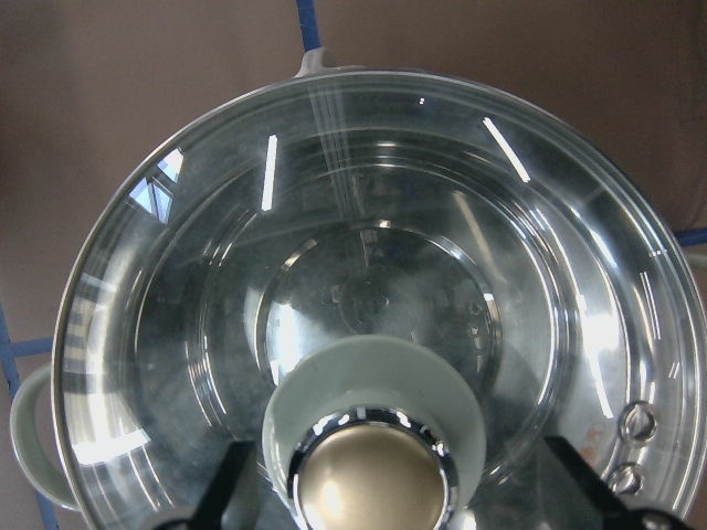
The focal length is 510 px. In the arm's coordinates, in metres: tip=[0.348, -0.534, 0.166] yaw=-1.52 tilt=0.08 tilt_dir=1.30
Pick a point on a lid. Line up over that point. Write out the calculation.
Lid: at (556, 275)
Spot straight below the gripper: (394, 453)
Error right in the picture ≈ 0.076 m
Error up in the picture ≈ 0.047 m
Picture right, in the arm's axes = (cos(yaw), sin(yaw)) = (cos(-1.52), sin(-1.52)) = (0.051, -0.999)
Picture up, in the arm's axes = (-sin(yaw), cos(yaw)) = (0.999, 0.051)
Move = error right × picture right + error up × picture up = 0.076 × (0.051, -0.999) + 0.047 × (0.999, 0.051) = (0.051, -0.074) m
Goal = tip + move = (0.348, -0.534) + (0.051, -0.074) = (0.399, -0.608) m
Length of the move = √(0.051² + (-0.074)²) = 0.090 m
Lined up already (within 0.02 m)? 0.090 ≥ 0.02, so no
